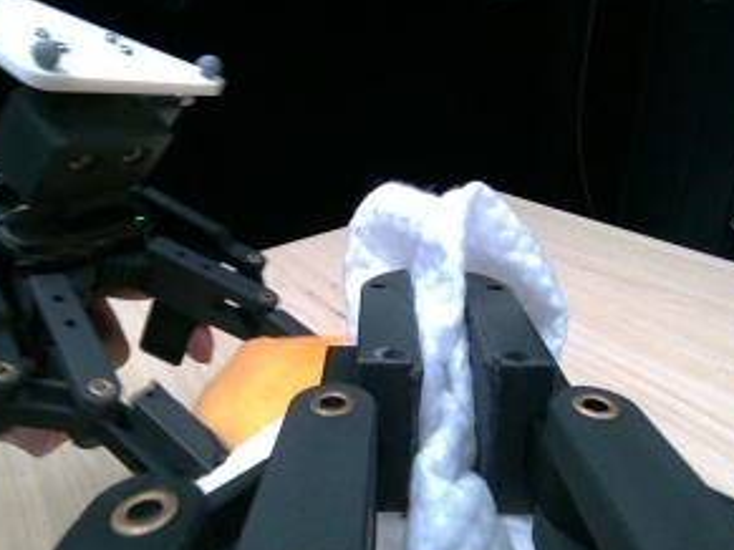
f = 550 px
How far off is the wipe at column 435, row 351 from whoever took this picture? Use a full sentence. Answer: Looking through the camera, the wipe at column 435, row 351 is about 0.09 m away.
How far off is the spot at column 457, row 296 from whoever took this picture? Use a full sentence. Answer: Looking through the camera, the spot at column 457, row 296 is about 0.09 m away.
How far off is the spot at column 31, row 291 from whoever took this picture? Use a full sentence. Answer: Looking through the camera, the spot at column 31, row 291 is about 0.16 m away.
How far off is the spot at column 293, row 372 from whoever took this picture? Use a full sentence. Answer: Looking through the camera, the spot at column 293, row 372 is about 0.15 m away.
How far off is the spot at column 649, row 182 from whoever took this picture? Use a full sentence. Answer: Looking through the camera, the spot at column 649, row 182 is about 1.62 m away.
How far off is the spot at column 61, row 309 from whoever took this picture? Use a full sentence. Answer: Looking through the camera, the spot at column 61, row 309 is about 0.16 m away.
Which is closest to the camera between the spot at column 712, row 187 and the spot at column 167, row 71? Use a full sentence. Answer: Looking at the spot at column 712, row 187 and the spot at column 167, row 71, what sits nearer the lens is the spot at column 167, row 71.
